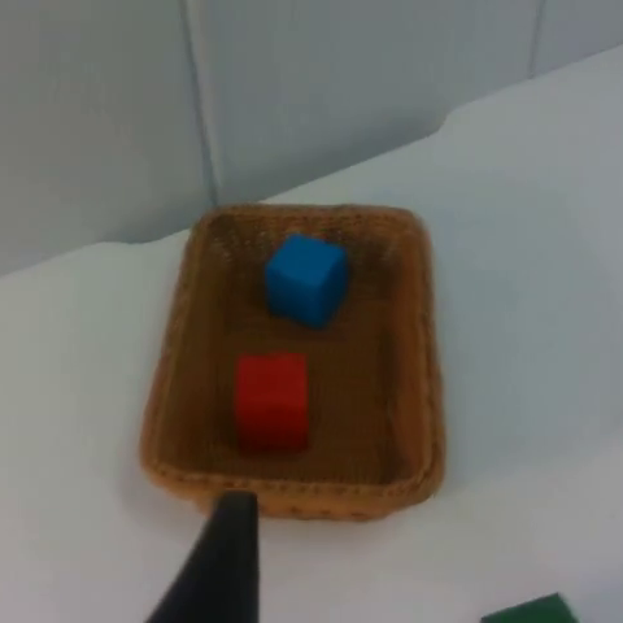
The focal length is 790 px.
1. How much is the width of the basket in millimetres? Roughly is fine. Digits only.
194
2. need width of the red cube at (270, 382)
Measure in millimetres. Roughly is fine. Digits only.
48
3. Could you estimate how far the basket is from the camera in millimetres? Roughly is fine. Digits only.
561
